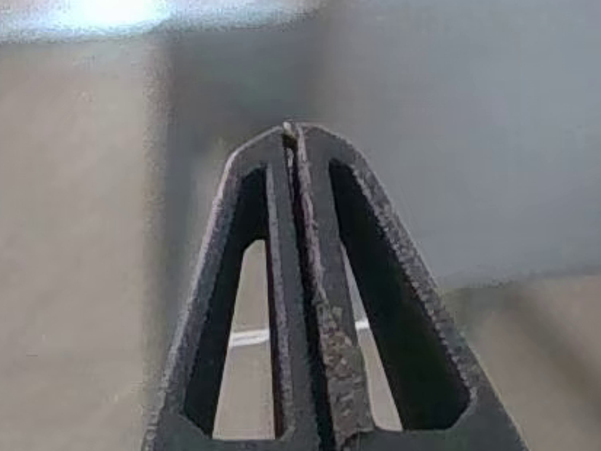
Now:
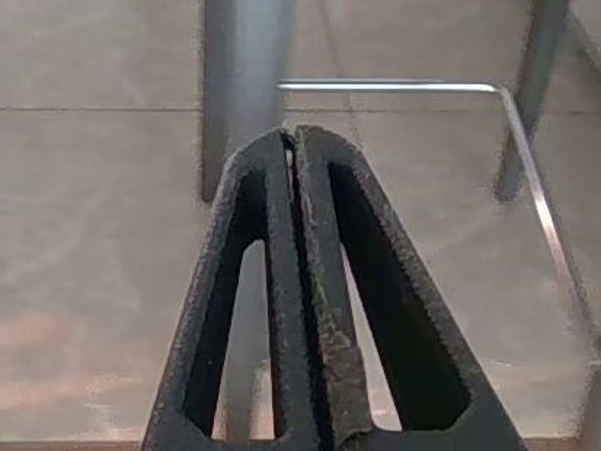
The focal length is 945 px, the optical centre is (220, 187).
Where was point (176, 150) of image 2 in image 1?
[111, 405]
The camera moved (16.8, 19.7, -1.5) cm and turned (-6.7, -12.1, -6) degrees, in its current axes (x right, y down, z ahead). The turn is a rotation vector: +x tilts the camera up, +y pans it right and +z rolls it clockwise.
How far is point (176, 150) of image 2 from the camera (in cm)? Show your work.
Match in image 1: (111, 405)
Lens distortion: small
Corrected for the turn = (111, 405) rotated by (6.7, 12.1, 6) degrees = (295, 288)
Shift in y = 288 - 150 = 138 px
Pixels from centre = 288 - 187 = 101 px
Depth = (focal length · move down - pixels from centre · move ahead) / shift = (945 · 19.7 - 101 · (-1.5)) / 138 = (18616.5 - (-151.5)) / 138 = 18768 / 138 = 136.0 cm
